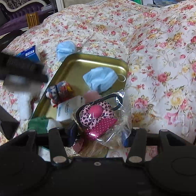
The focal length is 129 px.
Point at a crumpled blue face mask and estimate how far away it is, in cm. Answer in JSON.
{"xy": [100, 79], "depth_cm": 33.4}
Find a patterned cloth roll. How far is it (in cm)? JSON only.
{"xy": [60, 93], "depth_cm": 31.2}
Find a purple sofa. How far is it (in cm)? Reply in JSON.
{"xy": [13, 17], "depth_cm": 164.7}
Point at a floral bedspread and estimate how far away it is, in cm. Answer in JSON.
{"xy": [172, 46], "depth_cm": 26.5}
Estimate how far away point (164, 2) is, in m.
0.638
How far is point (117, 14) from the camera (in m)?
0.594
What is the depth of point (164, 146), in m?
0.066
